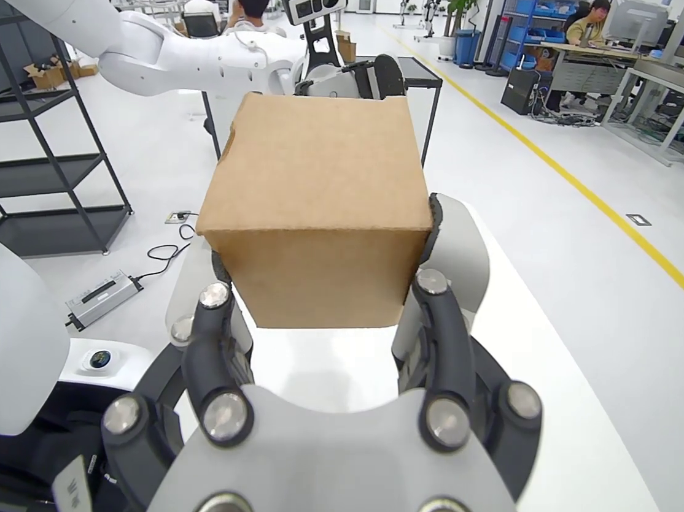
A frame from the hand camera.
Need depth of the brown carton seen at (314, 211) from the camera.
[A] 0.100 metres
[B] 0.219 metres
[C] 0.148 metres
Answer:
[A]
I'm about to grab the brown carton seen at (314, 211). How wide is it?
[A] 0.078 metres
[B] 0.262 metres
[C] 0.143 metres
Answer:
[A]
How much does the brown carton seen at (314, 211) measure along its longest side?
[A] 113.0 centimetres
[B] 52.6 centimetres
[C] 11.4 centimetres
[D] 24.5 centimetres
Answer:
[C]
